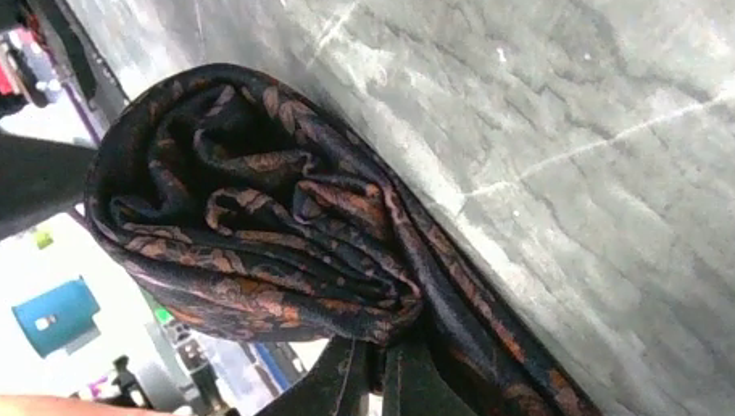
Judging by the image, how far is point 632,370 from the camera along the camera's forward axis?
94 mm

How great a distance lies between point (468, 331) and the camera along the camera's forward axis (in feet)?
0.38

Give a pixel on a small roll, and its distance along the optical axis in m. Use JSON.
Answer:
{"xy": [232, 205], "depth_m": 0.135}

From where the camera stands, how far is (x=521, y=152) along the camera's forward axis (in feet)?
0.31

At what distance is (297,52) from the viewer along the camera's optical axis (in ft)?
0.47

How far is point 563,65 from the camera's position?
0.08m

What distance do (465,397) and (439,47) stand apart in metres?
0.06

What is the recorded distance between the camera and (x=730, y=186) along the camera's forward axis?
0.215 feet

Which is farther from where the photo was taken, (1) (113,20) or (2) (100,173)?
(1) (113,20)

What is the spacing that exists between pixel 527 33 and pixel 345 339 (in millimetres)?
65

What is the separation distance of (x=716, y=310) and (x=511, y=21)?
0.132ft

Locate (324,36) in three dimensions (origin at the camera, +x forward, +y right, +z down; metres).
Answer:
(0.129, -0.008, -0.031)

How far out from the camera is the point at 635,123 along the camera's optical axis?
7.3 cm

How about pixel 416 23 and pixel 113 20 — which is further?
pixel 113 20

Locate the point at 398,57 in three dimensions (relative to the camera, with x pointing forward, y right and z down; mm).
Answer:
(109, 5, -23)

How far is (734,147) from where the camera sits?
0.06 m

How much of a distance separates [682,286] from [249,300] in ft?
0.25

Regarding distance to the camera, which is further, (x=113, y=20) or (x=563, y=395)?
(x=113, y=20)
